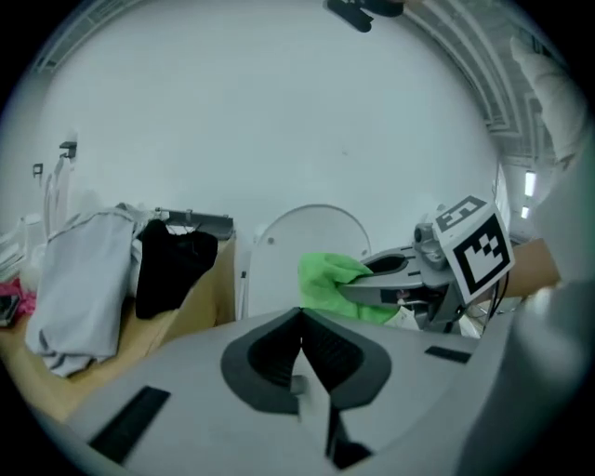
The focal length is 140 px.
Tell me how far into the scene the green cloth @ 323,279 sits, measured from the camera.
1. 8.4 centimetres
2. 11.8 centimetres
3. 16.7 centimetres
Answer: 3
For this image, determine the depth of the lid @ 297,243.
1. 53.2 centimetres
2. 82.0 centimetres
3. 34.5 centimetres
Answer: 3
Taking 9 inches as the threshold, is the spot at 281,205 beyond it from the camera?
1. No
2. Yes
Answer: 2
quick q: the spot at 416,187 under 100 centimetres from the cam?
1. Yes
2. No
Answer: 1
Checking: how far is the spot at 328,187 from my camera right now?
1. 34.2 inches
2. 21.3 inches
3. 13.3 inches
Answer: 2
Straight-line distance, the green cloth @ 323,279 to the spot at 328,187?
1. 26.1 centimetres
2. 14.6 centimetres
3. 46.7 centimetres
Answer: 3
